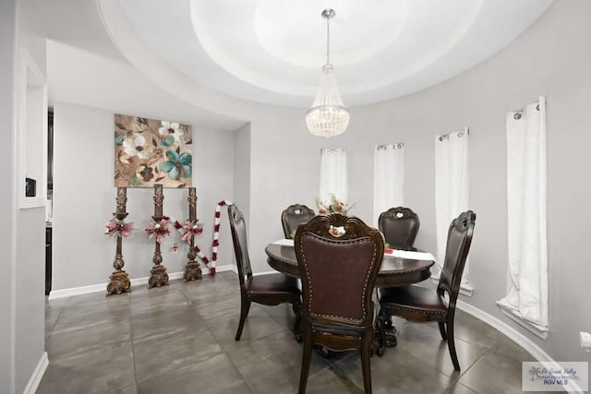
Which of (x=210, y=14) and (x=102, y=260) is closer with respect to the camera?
(x=210, y=14)

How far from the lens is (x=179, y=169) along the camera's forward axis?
12.9 feet

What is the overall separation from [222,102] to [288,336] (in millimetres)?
3155

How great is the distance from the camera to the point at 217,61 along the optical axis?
2842 mm

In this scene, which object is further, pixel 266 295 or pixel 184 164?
pixel 184 164

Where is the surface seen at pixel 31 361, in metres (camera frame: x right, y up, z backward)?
(-1.71, -1.07, -1.63)

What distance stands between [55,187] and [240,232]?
8.88ft

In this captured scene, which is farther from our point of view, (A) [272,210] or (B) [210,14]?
(A) [272,210]

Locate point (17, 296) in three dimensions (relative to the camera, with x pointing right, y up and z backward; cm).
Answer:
(-158, -56, -142)

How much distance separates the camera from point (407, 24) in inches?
92.7

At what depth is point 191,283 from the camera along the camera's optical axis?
369 centimetres

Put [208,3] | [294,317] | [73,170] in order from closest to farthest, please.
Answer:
[208,3] < [294,317] < [73,170]

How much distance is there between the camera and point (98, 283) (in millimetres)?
3395

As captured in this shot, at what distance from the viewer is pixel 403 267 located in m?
1.84

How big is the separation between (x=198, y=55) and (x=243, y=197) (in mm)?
2136

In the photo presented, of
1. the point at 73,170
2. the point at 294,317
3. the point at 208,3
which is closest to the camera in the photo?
the point at 208,3

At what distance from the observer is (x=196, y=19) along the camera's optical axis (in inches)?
88.0

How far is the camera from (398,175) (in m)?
3.70

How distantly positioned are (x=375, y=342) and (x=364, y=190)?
8.05 ft

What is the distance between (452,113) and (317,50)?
1.79 m

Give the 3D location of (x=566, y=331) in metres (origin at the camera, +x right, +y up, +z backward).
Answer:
(1.90, -0.94, -1.75)

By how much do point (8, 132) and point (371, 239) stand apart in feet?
6.83

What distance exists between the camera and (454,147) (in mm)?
2938
